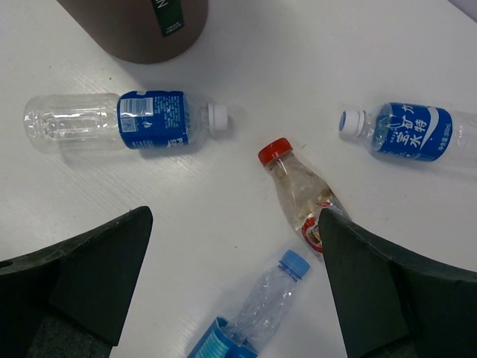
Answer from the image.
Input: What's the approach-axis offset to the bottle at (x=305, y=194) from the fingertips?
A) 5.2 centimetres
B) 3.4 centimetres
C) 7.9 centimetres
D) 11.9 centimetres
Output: D) 11.9 centimetres
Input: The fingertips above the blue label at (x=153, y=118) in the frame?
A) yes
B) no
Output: B) no
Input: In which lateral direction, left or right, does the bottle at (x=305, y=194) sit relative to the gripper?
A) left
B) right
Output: B) right
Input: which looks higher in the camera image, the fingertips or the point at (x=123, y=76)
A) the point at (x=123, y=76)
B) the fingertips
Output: A) the point at (x=123, y=76)
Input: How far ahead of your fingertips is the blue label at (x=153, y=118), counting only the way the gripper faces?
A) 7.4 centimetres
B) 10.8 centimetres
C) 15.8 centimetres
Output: C) 15.8 centimetres
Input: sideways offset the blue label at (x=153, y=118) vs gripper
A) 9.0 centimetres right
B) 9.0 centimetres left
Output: B) 9.0 centimetres left
